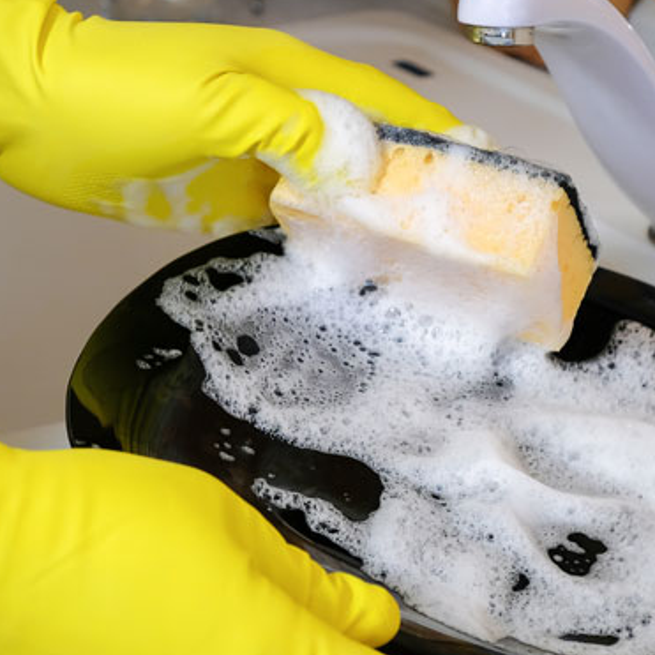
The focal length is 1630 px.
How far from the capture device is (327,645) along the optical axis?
546mm

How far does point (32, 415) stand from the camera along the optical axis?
1.12 m

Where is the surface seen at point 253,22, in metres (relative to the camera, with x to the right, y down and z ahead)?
(-0.06, -0.26, 1.38)

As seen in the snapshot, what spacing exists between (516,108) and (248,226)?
0.37 meters

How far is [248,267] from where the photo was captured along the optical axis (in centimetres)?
86

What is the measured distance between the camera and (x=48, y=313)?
116 cm

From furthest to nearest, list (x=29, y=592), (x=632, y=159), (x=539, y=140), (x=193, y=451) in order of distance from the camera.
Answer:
1. (x=539, y=140)
2. (x=632, y=159)
3. (x=193, y=451)
4. (x=29, y=592)

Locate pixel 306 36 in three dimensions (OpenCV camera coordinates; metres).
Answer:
(-0.02, -0.23, 1.30)

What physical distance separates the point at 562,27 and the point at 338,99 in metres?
0.12

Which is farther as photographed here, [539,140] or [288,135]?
[539,140]

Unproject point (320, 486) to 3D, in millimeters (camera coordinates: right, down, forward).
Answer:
(-3, 72, 740)

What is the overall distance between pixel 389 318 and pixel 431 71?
1.55 ft

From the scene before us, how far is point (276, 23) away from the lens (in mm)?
1361

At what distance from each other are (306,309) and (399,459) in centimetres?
12

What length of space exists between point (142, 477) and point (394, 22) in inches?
32.4

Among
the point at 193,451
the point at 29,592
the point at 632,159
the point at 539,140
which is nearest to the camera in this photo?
the point at 29,592

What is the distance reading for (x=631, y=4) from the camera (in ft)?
3.90

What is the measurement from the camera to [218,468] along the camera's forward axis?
0.74 metres

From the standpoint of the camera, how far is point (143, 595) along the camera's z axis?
539mm

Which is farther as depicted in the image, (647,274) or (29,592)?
(647,274)

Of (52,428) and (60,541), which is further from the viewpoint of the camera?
(52,428)

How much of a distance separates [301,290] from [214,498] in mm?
290

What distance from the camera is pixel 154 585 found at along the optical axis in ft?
1.77
